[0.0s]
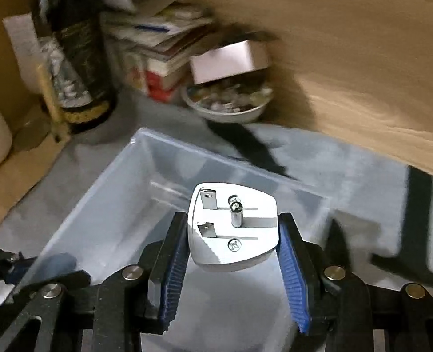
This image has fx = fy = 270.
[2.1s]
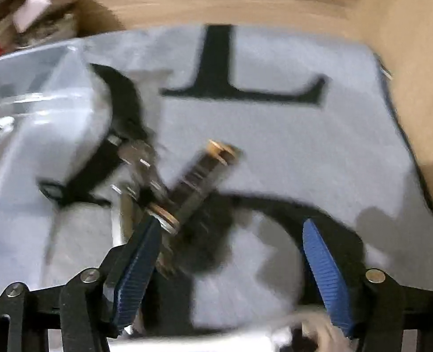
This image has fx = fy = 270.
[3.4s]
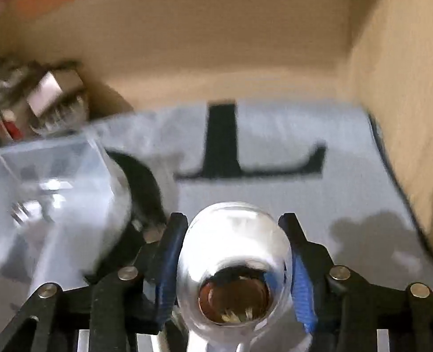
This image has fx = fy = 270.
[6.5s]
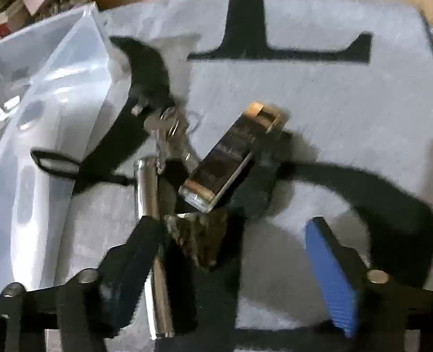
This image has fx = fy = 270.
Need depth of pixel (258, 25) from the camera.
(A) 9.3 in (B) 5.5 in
(A) 9.3 in

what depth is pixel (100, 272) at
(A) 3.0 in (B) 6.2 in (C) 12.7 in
(A) 3.0 in

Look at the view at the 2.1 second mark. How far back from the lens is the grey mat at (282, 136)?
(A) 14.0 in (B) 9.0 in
(B) 9.0 in

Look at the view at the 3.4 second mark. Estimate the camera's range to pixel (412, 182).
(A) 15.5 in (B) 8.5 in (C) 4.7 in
(B) 8.5 in

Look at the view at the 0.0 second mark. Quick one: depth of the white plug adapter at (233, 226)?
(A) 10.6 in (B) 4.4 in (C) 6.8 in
(B) 4.4 in

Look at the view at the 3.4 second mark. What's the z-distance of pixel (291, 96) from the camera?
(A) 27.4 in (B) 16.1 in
(B) 16.1 in

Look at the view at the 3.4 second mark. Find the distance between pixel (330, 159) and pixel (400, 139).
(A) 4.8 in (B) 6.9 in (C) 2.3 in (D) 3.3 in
(D) 3.3 in

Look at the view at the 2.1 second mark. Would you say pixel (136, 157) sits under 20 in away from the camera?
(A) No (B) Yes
(B) Yes

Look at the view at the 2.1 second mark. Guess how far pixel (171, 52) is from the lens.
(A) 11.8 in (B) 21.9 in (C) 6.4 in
(A) 11.8 in

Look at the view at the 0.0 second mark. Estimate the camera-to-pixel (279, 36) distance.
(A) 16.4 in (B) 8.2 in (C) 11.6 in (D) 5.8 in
(C) 11.6 in

